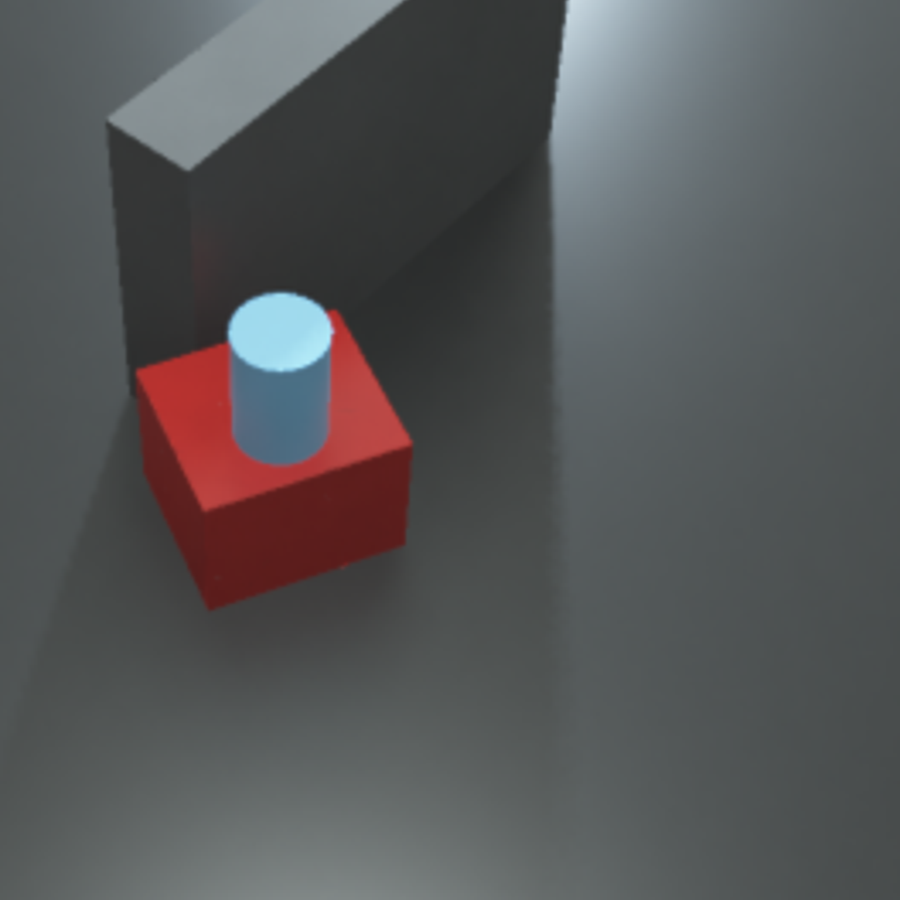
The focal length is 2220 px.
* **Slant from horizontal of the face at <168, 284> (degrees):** 90
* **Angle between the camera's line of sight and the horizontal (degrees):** 51
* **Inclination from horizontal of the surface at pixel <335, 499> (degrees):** 90
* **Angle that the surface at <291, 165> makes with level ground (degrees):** 90
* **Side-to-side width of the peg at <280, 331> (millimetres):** 31
